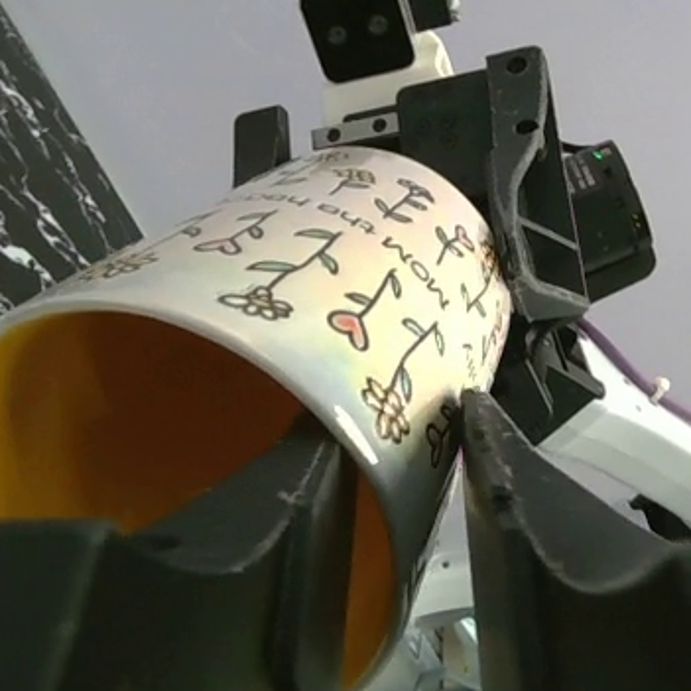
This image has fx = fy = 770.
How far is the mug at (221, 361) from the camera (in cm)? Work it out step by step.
True size ≈ 7.3 cm
Opposite edges: (49, 289), (453, 458)
Size in the image = sqrt((453 - 49)^2 + (458 - 289)^2) = 438 px
Distance = focal length * true size / size in the image = 770 * 7.3 / 438 = 12.8 cm
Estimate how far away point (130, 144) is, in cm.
78.2
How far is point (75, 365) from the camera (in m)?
0.148
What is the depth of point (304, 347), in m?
0.120
